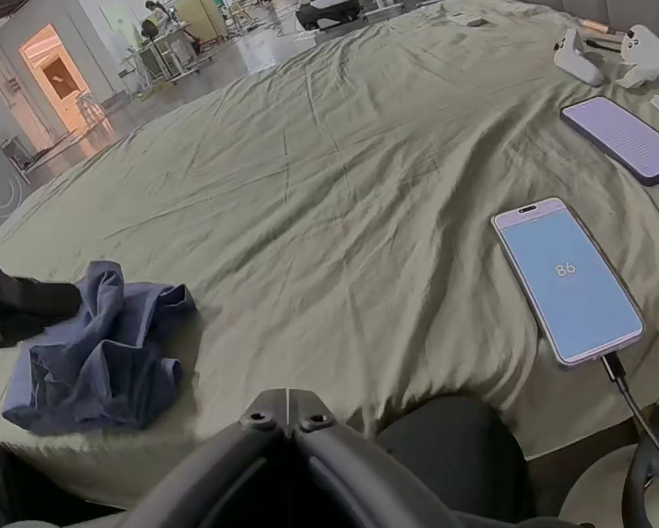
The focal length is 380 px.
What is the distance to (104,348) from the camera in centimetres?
28.1

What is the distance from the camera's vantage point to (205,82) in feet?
13.657

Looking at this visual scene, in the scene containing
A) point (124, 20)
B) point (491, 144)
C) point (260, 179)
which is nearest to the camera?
point (491, 144)

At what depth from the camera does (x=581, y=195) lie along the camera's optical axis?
30.7 cm

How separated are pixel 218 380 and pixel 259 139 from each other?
469 mm

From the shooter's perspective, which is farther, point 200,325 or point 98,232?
point 98,232

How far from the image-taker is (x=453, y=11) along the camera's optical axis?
34.09 inches

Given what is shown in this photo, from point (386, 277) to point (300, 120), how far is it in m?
0.430

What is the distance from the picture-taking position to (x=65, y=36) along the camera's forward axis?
5078mm

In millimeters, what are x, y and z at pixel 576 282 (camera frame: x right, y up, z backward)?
(185, -17, -249)

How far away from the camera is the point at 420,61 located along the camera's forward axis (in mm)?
660

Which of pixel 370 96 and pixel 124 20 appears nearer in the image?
pixel 370 96

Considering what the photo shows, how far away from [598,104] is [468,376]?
1.264 ft

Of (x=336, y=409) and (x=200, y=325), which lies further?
(x=200, y=325)

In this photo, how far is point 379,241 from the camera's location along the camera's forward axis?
14.23 inches

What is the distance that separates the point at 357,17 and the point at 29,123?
661.7 centimetres

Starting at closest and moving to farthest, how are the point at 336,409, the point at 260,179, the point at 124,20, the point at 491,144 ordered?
the point at 336,409 → the point at 491,144 → the point at 260,179 → the point at 124,20

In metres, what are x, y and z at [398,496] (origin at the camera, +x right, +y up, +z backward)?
(0.014, -0.046, -0.066)

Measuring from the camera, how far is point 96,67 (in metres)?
5.594

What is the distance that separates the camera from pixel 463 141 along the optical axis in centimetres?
42.7

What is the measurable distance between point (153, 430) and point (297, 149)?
1.442 feet

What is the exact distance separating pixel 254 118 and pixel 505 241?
0.609 m

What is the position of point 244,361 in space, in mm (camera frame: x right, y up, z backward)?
(-71, -84, -311)
